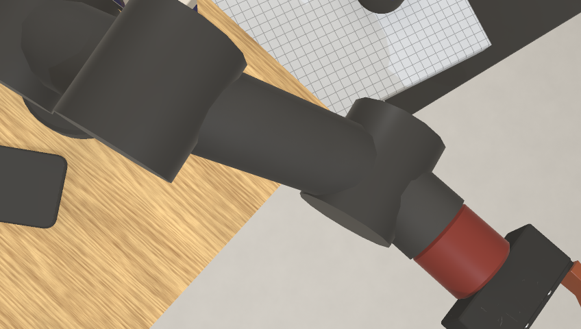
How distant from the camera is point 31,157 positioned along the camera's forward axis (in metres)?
0.598

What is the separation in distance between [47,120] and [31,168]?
0.181 ft

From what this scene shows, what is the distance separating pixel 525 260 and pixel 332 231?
972 millimetres

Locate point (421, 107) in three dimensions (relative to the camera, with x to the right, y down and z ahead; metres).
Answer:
(0.285, -0.124, 1.302)

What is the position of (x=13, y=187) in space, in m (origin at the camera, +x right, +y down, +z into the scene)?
(-0.274, 0.023, 0.593)

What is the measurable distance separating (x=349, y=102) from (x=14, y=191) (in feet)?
1.167

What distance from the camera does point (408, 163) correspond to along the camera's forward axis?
1.523 feet

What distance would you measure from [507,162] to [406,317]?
46.3cm

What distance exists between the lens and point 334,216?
0.502 m

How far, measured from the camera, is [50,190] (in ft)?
1.958

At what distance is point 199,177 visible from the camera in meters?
0.624

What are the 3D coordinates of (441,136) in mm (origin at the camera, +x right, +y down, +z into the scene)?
(378, -69, 1499)

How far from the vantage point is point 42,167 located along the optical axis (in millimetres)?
598

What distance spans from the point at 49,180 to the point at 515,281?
0.442 metres

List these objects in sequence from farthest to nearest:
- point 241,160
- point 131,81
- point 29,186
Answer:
point 29,186
point 241,160
point 131,81

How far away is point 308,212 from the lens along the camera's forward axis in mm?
1438

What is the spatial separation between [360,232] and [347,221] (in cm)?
1.9

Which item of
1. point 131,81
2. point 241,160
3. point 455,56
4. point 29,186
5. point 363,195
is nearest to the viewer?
point 131,81

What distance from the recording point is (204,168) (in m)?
0.626

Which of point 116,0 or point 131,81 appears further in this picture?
point 116,0

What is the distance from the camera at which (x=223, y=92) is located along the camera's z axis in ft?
1.261

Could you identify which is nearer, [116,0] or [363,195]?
[363,195]
